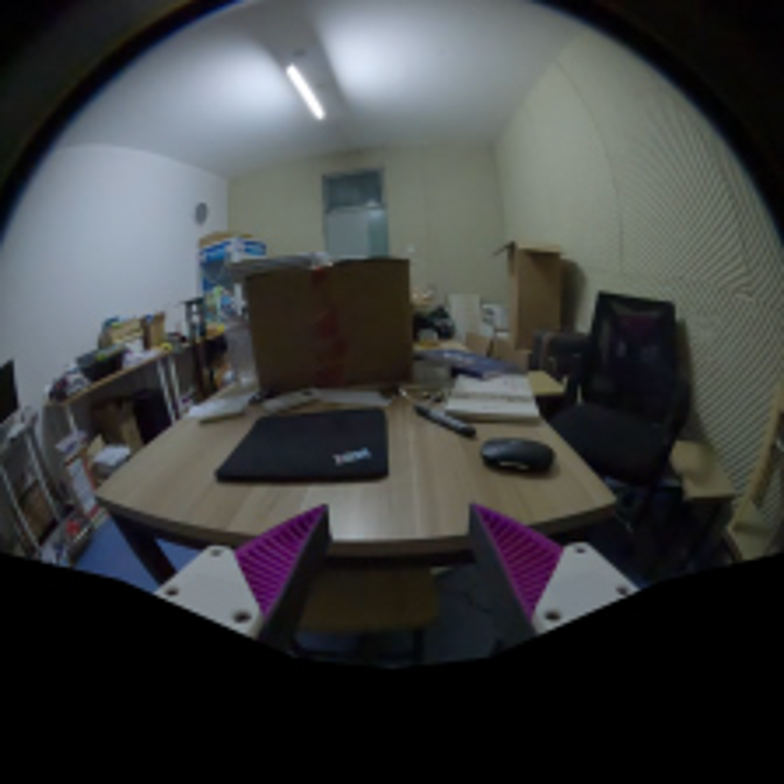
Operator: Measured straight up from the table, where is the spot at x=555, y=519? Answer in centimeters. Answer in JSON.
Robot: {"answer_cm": 0.0}
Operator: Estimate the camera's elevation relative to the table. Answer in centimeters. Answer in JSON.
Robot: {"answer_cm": 23.1}
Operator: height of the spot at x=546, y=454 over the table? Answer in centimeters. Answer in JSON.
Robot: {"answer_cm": 2.1}
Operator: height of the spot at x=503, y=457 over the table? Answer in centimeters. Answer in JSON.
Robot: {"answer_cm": 1.6}
